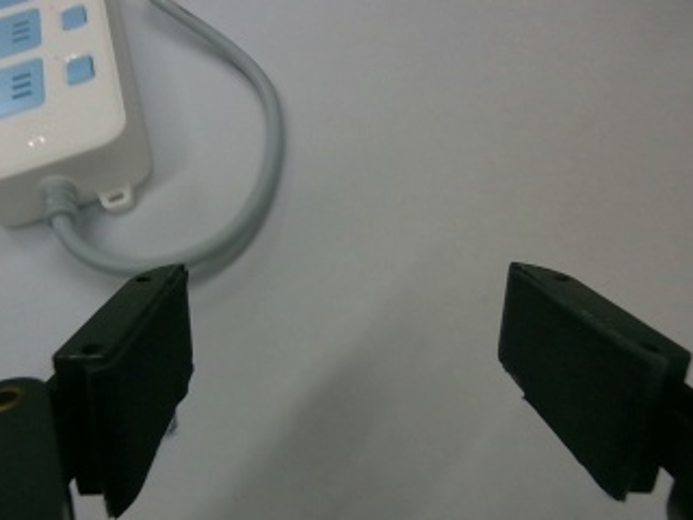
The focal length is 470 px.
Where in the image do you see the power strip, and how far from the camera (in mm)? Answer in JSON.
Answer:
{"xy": [40, 98], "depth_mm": 184}

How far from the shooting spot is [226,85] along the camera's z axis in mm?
228

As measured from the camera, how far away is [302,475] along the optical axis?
0.139m

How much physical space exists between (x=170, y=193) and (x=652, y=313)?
7.30 inches

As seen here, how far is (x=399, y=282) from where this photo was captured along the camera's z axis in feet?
0.561

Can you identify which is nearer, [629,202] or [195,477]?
[195,477]

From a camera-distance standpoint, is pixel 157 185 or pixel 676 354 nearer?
pixel 676 354

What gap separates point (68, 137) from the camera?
172 millimetres

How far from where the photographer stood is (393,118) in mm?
213

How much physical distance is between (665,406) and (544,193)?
133 millimetres

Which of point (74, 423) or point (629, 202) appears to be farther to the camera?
point (629, 202)

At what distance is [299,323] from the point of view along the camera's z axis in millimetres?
164

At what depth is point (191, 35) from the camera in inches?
9.80

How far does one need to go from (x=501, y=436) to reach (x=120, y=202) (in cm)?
16.6

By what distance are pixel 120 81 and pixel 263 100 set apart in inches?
2.48

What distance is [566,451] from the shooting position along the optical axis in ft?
0.465

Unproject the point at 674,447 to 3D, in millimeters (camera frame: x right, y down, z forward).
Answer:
(46, 26, 69)

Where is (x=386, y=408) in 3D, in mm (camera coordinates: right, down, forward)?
(12, 47, 149)
